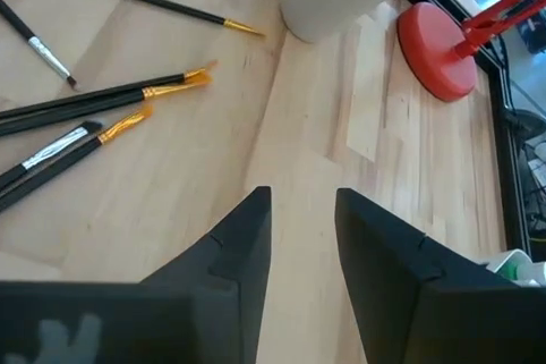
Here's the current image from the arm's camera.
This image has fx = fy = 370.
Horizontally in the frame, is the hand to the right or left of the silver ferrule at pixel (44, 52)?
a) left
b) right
b
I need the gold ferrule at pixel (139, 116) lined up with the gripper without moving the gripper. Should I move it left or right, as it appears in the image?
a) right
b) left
a
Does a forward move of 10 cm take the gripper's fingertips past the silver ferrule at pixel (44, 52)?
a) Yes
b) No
b
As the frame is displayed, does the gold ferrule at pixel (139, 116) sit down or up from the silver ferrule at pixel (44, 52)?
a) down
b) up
a
